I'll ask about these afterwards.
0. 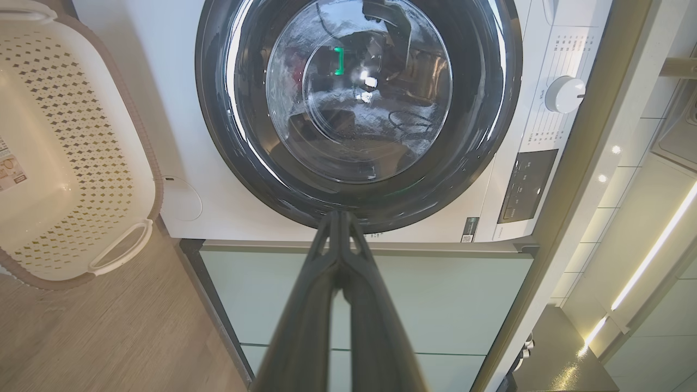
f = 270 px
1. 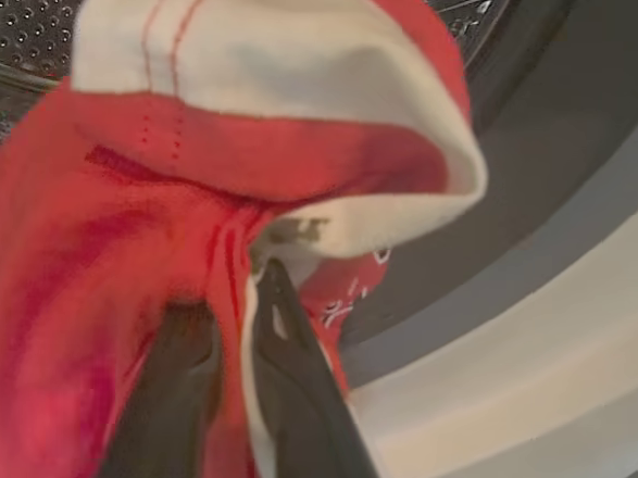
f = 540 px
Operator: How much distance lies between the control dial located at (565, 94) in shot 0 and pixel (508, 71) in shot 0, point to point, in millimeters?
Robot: ~116mm
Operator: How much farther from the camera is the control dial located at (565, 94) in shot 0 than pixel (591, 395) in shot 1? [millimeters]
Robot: 180mm
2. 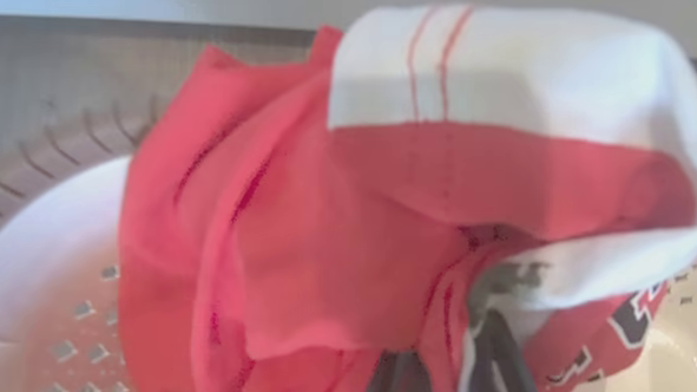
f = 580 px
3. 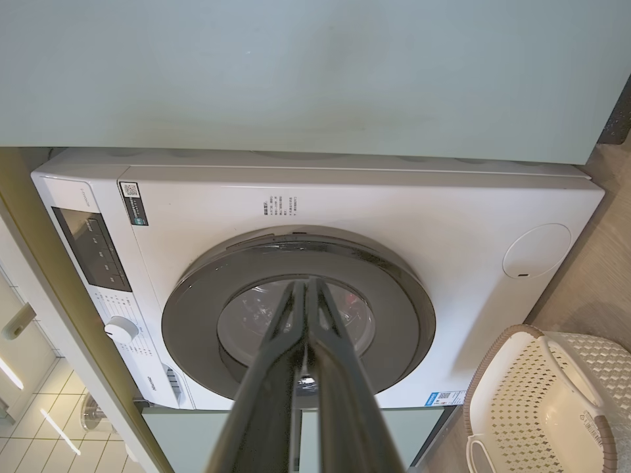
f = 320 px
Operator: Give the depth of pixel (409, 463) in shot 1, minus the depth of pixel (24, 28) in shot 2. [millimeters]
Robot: -107mm
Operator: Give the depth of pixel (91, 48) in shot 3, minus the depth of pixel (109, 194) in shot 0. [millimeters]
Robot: -95mm
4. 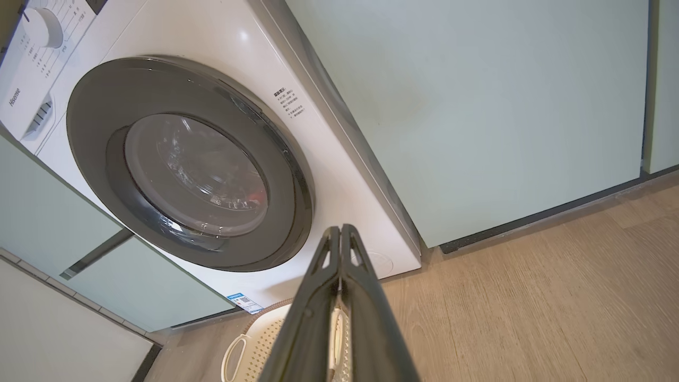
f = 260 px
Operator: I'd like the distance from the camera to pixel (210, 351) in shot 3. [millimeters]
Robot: ~594mm
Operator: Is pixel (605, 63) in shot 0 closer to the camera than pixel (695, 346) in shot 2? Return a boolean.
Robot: false
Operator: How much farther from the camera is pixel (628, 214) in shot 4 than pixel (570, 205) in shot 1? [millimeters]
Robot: 336mm
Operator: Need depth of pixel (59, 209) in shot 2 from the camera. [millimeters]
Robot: ~175mm
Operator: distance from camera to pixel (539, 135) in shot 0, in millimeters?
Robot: ~448mm
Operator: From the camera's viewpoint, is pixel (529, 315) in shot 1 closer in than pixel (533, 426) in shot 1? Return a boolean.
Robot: true
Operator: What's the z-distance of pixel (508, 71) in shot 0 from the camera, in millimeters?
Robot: ~377mm
